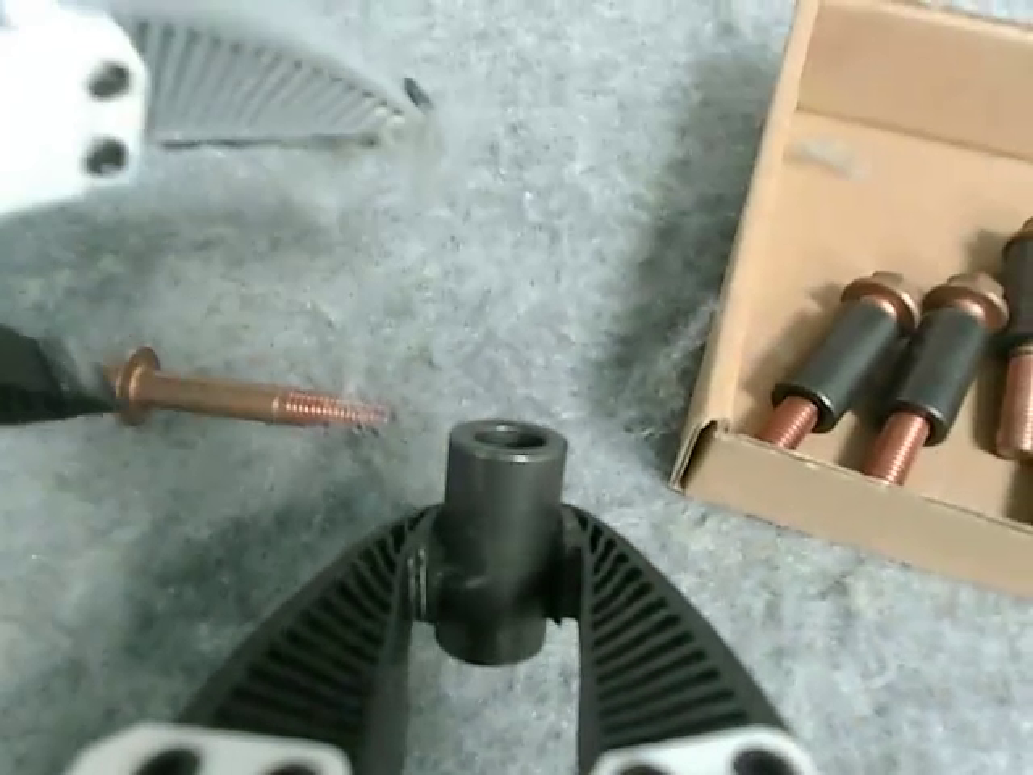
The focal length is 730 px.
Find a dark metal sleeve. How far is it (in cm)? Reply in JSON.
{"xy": [862, 335], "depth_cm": 17.9}
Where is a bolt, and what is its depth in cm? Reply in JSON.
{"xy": [962, 310], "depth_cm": 18.6}
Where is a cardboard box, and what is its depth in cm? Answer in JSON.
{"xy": [894, 160], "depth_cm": 23.2}
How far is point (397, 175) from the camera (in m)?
0.227
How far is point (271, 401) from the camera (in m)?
0.179
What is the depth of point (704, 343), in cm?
19.8
